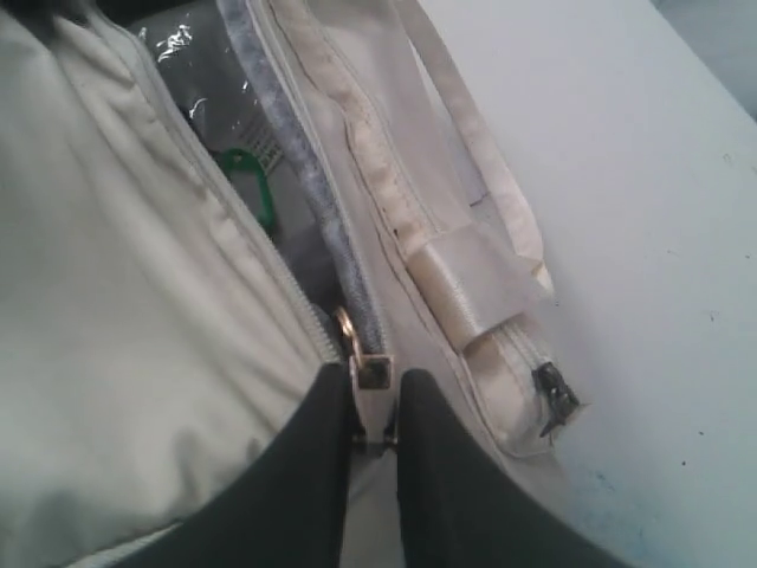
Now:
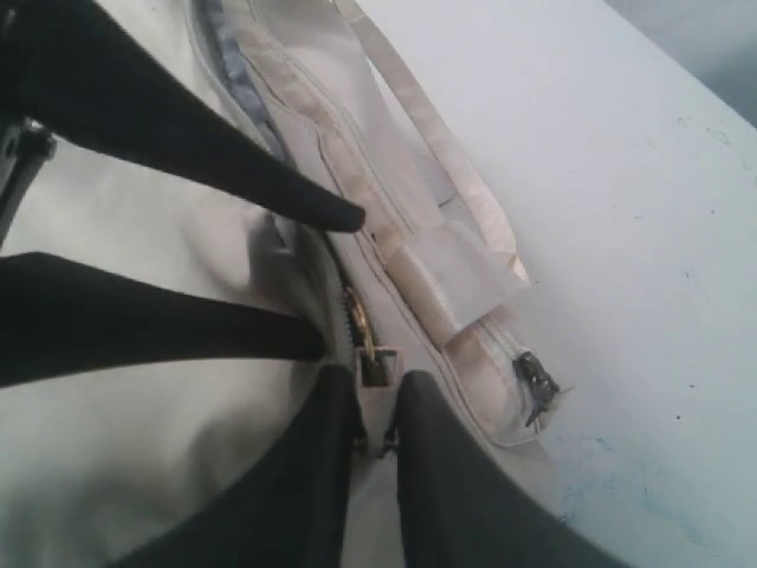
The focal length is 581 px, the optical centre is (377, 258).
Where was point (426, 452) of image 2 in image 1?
on the gripper
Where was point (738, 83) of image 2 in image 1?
out of view
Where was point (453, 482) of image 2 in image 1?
on the gripper
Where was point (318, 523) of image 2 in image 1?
on the gripper
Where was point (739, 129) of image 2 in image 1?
out of view
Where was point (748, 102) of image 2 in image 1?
out of view
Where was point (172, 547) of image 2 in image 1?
on the gripper
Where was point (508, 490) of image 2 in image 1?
on the gripper
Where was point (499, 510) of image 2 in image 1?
on the gripper
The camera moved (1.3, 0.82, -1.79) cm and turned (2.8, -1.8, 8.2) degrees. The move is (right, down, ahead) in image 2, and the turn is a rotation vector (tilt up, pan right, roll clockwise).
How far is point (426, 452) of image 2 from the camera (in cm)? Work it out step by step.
In image 1: it moves with the camera, so can't triangulate
Estimated depth ≈ 8.6 cm
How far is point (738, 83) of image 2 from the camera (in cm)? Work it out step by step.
In image 1: out of view, so can't triangulate
Estimated depth ≈ 45.9 cm
